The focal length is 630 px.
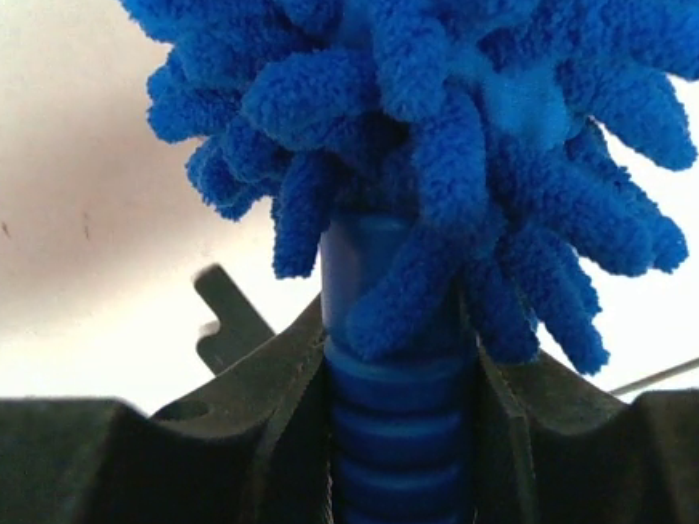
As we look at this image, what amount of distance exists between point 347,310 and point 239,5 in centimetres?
4.6

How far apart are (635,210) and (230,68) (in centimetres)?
5.8

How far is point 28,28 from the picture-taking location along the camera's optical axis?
1.443 ft

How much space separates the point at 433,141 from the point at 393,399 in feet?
0.131

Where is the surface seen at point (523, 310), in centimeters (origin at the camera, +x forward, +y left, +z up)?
(9.4, -2.6, -0.7)

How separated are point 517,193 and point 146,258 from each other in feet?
1.252

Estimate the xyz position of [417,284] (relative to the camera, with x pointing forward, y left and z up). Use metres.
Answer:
(0.086, -0.009, -0.003)

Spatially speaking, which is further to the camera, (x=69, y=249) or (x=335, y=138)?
(x=69, y=249)

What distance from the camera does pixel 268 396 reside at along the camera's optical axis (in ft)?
0.271

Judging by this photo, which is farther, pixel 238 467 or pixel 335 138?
pixel 335 138

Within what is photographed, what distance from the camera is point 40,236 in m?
0.439

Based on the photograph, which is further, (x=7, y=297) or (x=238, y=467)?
(x=7, y=297)

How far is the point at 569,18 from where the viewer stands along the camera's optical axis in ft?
0.238

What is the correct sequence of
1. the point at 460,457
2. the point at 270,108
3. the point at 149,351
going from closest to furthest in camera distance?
the point at 270,108 → the point at 460,457 → the point at 149,351

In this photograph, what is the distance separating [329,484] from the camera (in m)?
0.105

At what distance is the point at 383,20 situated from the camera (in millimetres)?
75

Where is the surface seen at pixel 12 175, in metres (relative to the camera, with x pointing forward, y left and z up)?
(0.442, 0.227, 0.059)

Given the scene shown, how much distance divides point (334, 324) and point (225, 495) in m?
0.047

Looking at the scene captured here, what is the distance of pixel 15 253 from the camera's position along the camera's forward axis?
44.2 cm

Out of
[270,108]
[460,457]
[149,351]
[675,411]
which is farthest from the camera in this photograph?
[149,351]

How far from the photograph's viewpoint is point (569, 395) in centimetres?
8.0

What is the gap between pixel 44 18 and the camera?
0.438m

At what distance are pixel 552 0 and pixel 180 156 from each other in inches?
15.02
